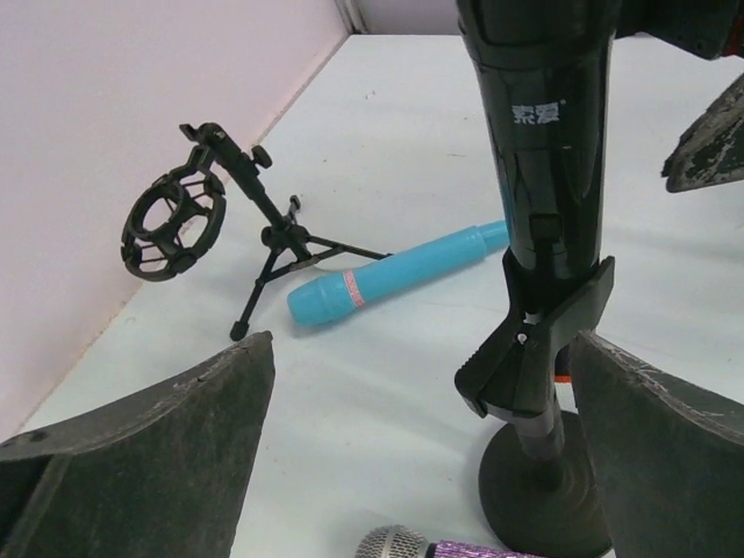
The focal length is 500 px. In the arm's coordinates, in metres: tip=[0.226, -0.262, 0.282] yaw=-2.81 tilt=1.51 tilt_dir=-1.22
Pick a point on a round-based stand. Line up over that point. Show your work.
Round-based stand: at (544, 517)
Spot straight below the gripper: (525, 519)
Error right in the picture ≈ 0.014 m
Error up in the picture ≈ 0.000 m
Picture right, in the arm's axes = (cos(yaw), sin(yaw)) = (cos(-2.81), sin(-2.81)) = (-0.946, -0.326)
Picture up, in the arm's axes = (-sin(yaw), cos(yaw)) = (0.326, -0.946)
Move = error right × picture right + error up × picture up = 0.014 × (-0.946, -0.326) + 0.000 × (0.326, -0.946) = (-0.013, -0.005) m
Target = tip + move = (0.226, -0.262) + (-0.013, -0.005) = (0.213, -0.267) m
Length of the move = √((-0.013)² + (-0.005)²) = 0.014 m
Lined up before the move (within 0.02 m)? 0.014 < 0.02, so yes
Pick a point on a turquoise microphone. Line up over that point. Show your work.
Turquoise microphone: at (322, 301)
Spot straight below the gripper: (525, 519)
Error right in the picture ≈ -0.168 m
Error up in the picture ≈ 0.196 m
Picture right, in the arm's axes = (cos(yaw), sin(yaw)) = (cos(-2.81), sin(-2.81)) = (-0.946, -0.326)
Picture up, in the arm's axes = (-sin(yaw), cos(yaw)) = (0.326, -0.946)
Move = error right × picture right + error up × picture up = -0.168 × (-0.946, -0.326) + 0.196 × (0.326, -0.946) = (0.223, -0.131) m
Target = tip + move = (0.226, -0.262) + (0.223, -0.131) = (0.449, -0.393) m
Length of the move = √(0.223² + (-0.131)²) = 0.259 m
Lined up before the move (within 0.02 m)? 0.259 ≥ 0.02, so no
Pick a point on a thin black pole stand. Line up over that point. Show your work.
Thin black pole stand: at (287, 237)
Spot straight below the gripper: (525, 519)
Error right in the picture ≈ -0.205 m
Error up in the picture ≈ 0.265 m
Picture right, in the arm's axes = (cos(yaw), sin(yaw)) = (cos(-2.81), sin(-2.81)) = (-0.946, -0.326)
Picture up, in the arm's axes = (-sin(yaw), cos(yaw)) = (0.326, -0.946)
Move = error right × picture right + error up × picture up = -0.205 × (-0.946, -0.326) + 0.265 × (0.326, -0.946) = (0.280, -0.184) m
Target = tip + move = (0.226, -0.262) + (0.280, -0.184) = (0.506, -0.446) m
Length of the move = √(0.280² + (-0.184)²) = 0.335 m
Lined up before the move (within 0.02 m)? 0.335 ≥ 0.02, so no
